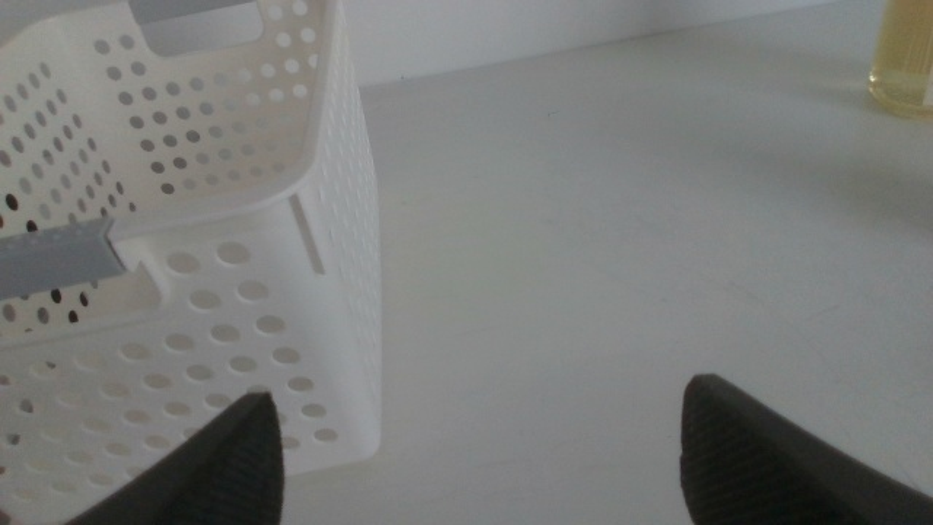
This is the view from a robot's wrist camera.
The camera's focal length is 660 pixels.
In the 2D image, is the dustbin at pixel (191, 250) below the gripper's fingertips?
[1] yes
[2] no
[2]
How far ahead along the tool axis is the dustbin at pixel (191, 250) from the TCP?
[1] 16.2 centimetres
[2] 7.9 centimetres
[2]
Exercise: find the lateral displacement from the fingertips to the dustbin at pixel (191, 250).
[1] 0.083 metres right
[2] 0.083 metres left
[2]
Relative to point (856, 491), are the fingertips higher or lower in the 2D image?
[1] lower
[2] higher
[2]
